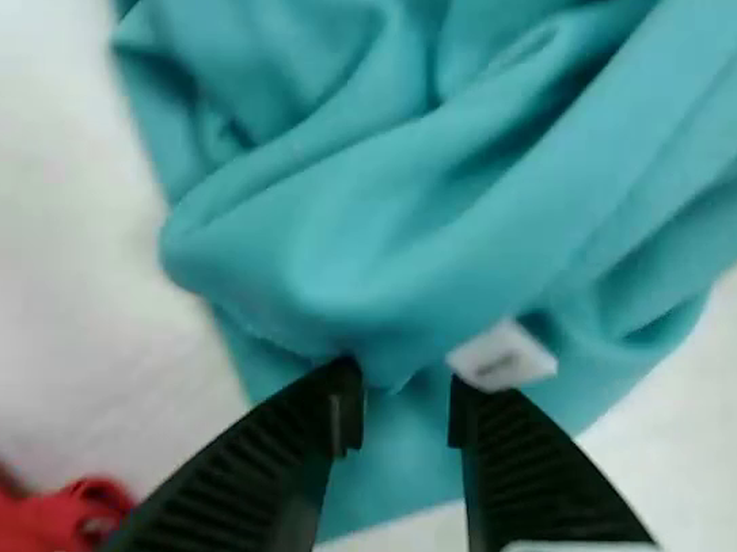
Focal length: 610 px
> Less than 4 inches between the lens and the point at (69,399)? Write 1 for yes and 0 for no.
0
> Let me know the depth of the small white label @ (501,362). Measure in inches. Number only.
4.5
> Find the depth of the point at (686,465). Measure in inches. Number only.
6.0
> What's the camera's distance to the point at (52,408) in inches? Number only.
7.0
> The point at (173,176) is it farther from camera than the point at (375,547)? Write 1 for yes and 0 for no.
0
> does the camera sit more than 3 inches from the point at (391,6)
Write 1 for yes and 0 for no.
1
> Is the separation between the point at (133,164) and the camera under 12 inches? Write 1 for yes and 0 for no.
1
